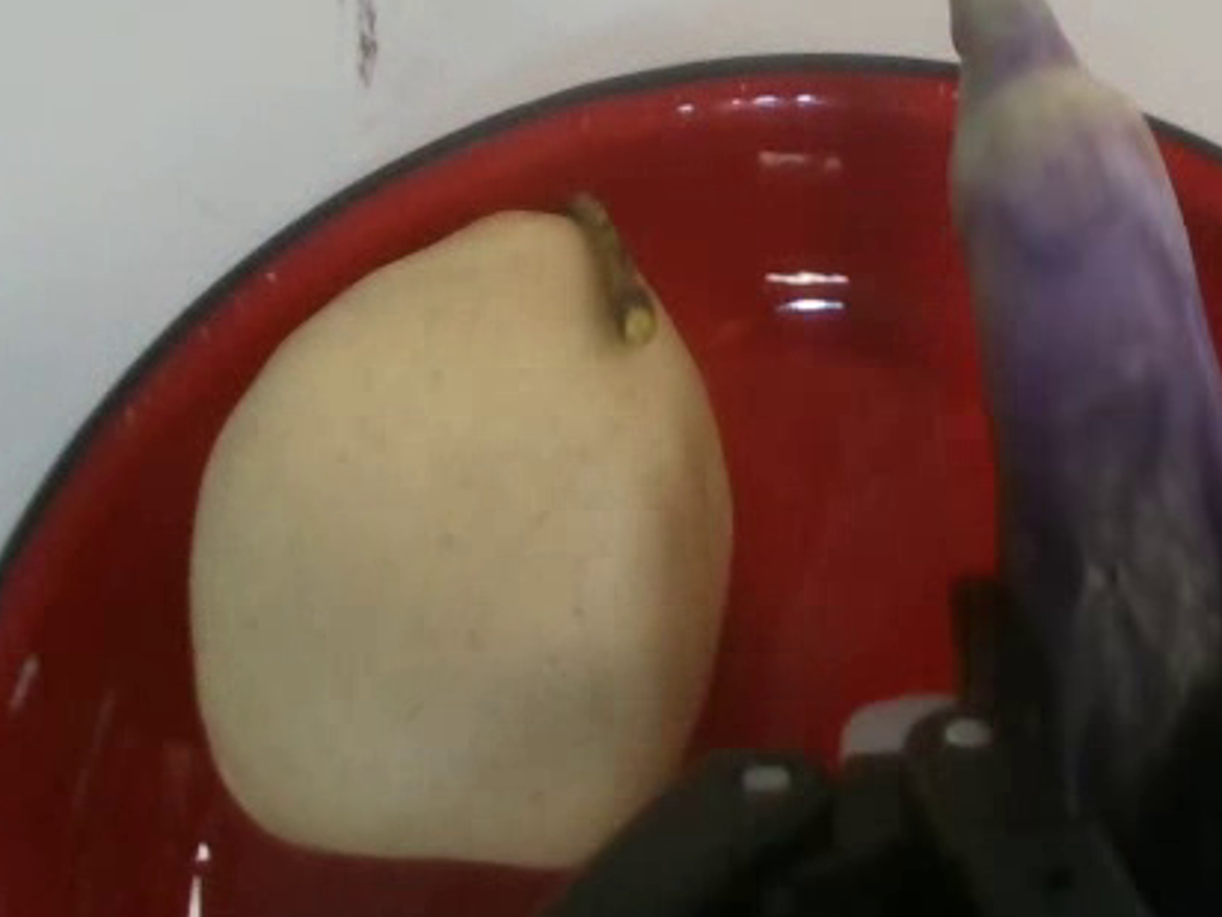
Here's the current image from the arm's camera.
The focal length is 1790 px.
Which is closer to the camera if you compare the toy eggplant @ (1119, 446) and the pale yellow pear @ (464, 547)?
toy eggplant
